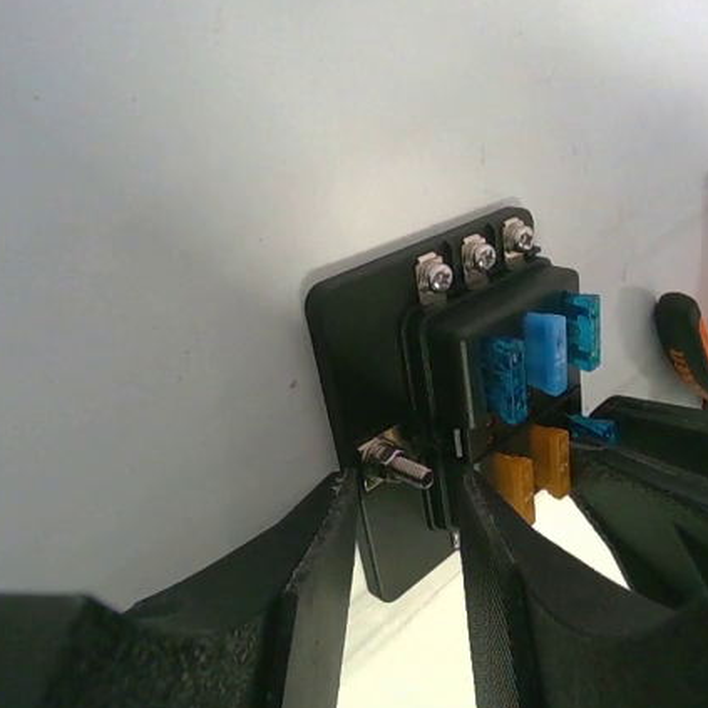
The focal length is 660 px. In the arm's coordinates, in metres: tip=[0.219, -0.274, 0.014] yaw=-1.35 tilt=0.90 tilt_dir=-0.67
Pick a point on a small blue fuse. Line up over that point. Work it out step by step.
Small blue fuse: pixel (543, 328)
Spot straight below the gripper: (379, 478)
Offset right in the picture ≈ 0.034 m
Offset up in the picture ≈ 0.031 m
Picture right, in the arm's axes = (cos(yaw), sin(yaw)) = (cos(-1.35), sin(-1.35)) = (0.219, -0.976)
Picture up, in the arm's axes = (-sin(yaw), cos(yaw)) = (0.976, 0.219)
Move = offset right × picture right + offset up × picture up = 0.034 × (0.219, -0.976) + 0.031 × (0.976, 0.219) = (0.038, -0.026) m
Goal = tip + move = (0.219, -0.274) + (0.038, -0.026) = (0.257, -0.300) m
Length of the move = √(0.038² + (-0.026)²) = 0.046 m
Lined up to begin with (within 0.02 m)? 0.046 ≥ 0.02, so no
